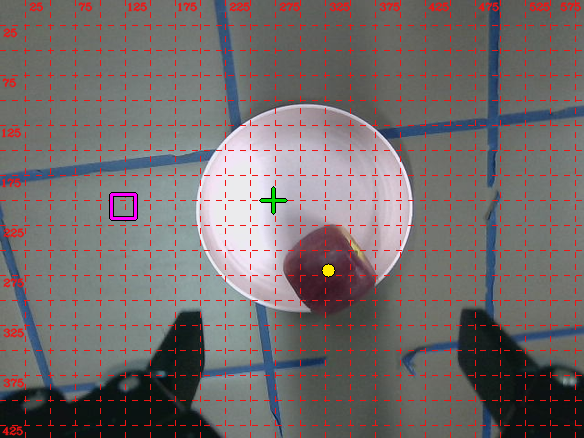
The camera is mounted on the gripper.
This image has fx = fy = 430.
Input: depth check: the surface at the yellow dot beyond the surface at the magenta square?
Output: no
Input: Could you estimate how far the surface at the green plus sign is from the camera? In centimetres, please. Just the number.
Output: 41
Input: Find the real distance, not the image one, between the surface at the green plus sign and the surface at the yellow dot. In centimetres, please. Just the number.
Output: 10
